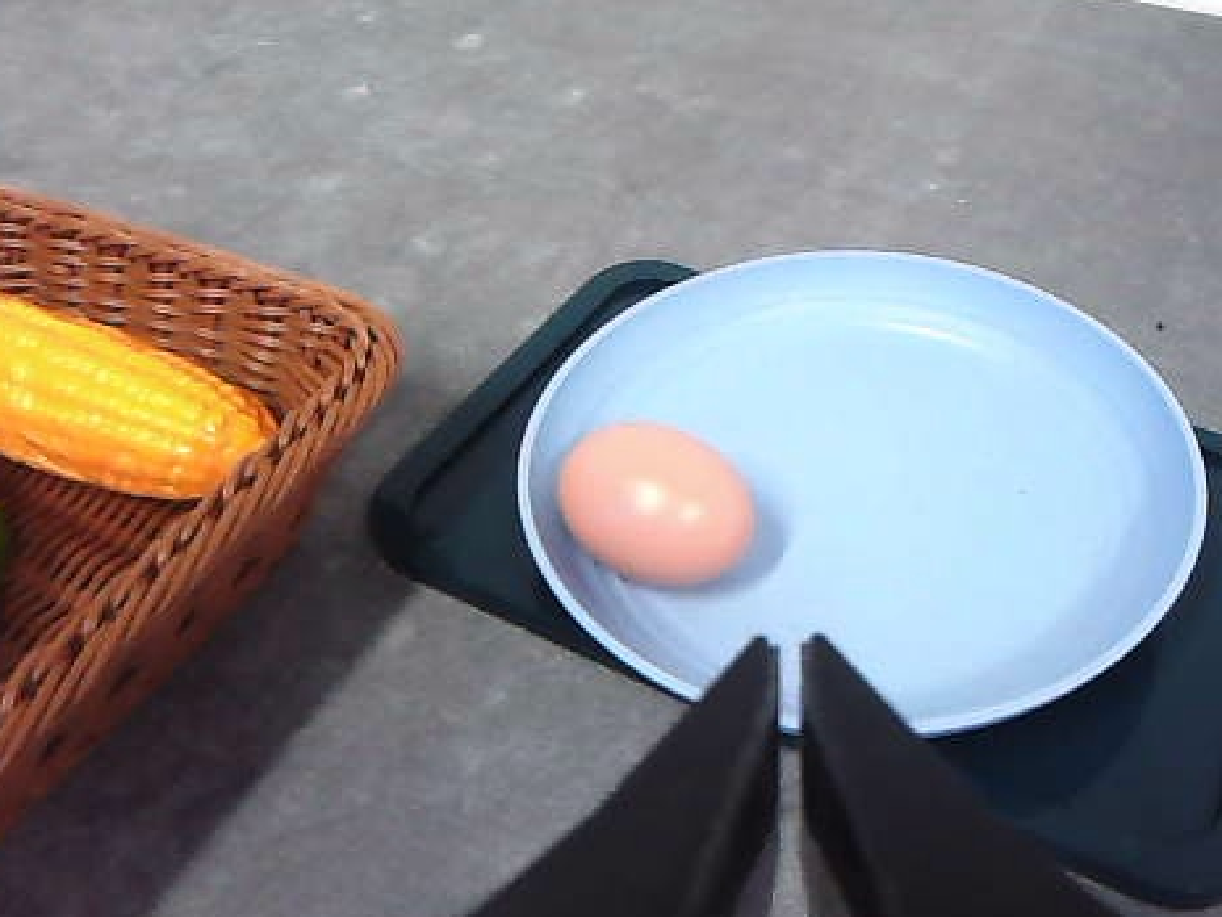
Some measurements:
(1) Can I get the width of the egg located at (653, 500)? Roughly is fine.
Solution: 0.06 meters wide.
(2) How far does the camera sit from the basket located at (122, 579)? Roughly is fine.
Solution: About 0.27 meters.
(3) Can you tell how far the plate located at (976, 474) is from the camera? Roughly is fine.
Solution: Roughly 0.37 meters.
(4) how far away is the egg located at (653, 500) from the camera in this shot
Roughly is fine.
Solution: It's about 0.32 meters away.
